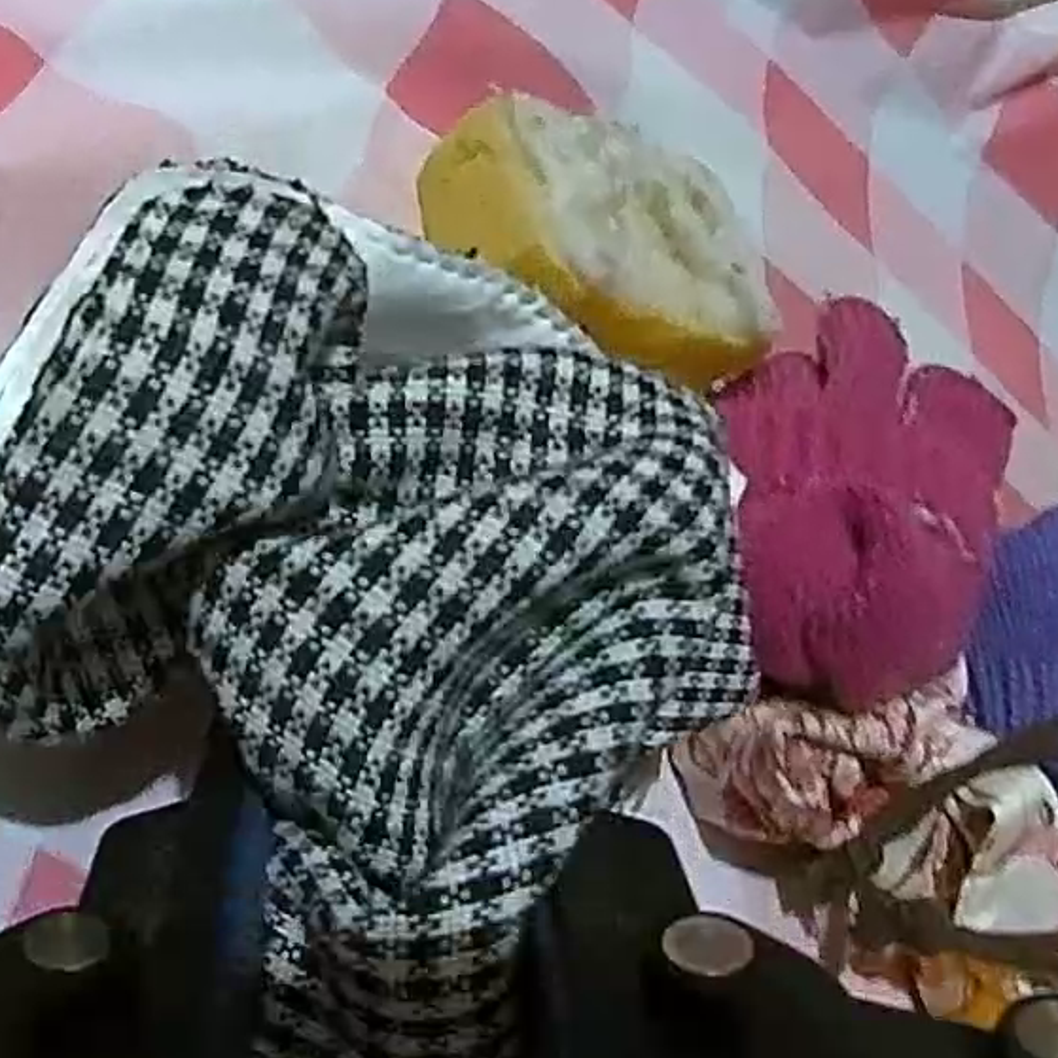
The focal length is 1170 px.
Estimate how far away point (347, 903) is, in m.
0.085
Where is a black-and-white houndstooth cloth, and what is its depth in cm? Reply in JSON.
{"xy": [377, 549], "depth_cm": 8.8}
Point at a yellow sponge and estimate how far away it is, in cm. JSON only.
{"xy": [597, 239], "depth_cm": 20.1}
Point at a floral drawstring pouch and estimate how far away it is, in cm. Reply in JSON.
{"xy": [848, 761], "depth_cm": 17.0}
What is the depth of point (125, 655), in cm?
9.8
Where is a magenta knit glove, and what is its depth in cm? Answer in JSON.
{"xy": [862, 523], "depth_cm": 16.2}
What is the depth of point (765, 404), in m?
0.195
